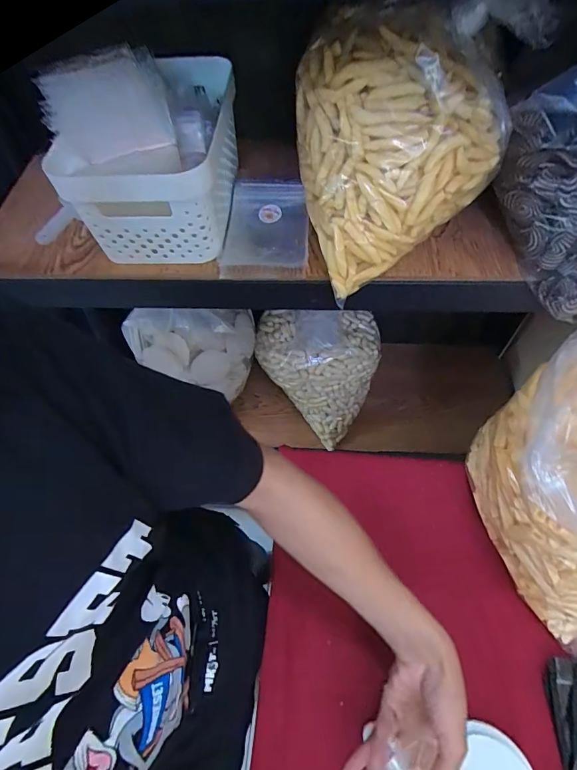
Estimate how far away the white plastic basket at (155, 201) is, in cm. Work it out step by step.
Opposite edges: (156, 58), (155, 264)
True size: about 26.0 cm
Apparent size = sqrt((156 - 155)^2 + (264 - 58)^2) = 206 px
Focal length: about 400 px
Depth = focal length * true size / apparent size = 400 * 26.0 / 206 = 50.5 cm
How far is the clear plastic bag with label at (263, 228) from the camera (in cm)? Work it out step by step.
Opposite edges: (263, 180), (263, 270)
True size: about 11.3 cm
Apparent size = 270 - 180 = 90 px
Depth = focal length * true size / apparent size = 400 * 11.3 / 90 = 50.2 cm
